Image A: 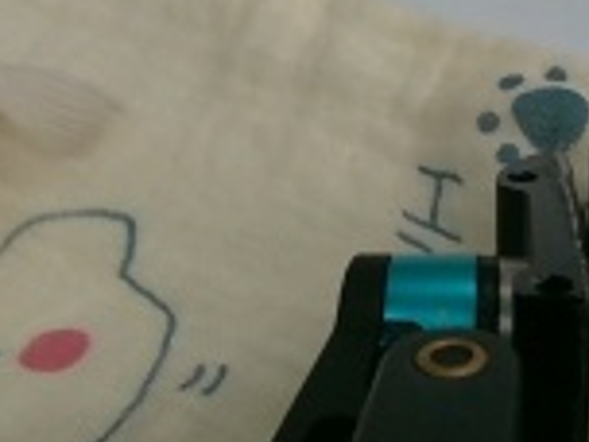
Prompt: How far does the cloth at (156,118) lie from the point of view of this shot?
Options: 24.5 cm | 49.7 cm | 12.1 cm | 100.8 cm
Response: 12.1 cm

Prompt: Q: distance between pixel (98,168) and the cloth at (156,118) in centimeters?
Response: 1.0 cm.

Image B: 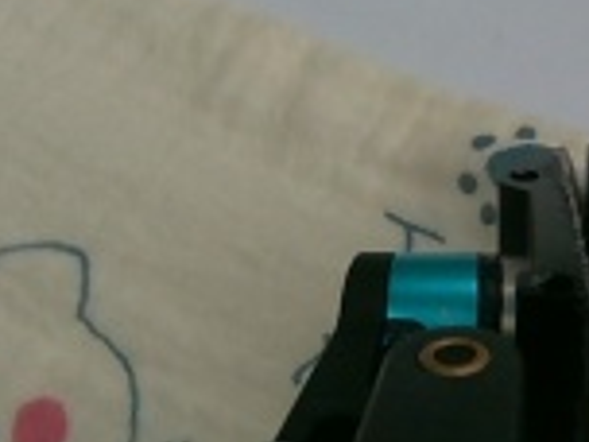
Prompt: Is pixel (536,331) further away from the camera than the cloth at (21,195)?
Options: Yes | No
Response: No

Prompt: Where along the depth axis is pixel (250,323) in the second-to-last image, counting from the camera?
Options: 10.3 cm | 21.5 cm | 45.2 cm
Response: 10.3 cm

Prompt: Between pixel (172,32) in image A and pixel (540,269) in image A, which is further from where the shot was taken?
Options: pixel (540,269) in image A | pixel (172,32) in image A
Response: pixel (172,32) in image A

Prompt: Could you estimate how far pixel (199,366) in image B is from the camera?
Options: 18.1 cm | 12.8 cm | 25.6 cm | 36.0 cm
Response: 12.8 cm

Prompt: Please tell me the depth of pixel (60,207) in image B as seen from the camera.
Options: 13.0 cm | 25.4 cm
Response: 13.0 cm

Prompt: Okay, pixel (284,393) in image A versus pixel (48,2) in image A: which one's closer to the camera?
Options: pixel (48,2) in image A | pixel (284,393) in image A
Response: pixel (284,393) in image A

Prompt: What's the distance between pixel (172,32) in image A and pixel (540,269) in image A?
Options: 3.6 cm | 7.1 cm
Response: 7.1 cm

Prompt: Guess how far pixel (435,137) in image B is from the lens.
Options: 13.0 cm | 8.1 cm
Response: 13.0 cm

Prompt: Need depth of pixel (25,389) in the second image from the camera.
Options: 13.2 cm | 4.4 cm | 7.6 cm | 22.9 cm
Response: 13.2 cm

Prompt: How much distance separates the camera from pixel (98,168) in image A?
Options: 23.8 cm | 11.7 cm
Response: 11.7 cm

